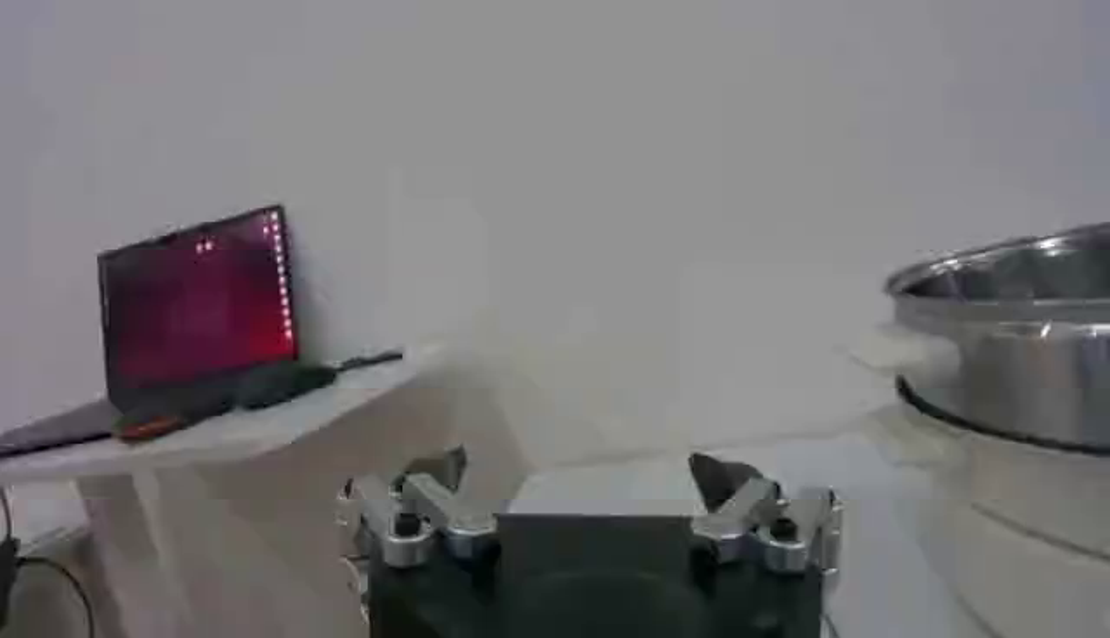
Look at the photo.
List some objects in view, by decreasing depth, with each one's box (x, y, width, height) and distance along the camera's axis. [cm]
- black laptop: [0, 206, 298, 252]; 94.5 cm
- white round appliance: [852, 326, 258, 312]; 31.4 cm
- silver metal pot: [886, 224, 224, 232]; 27.3 cm

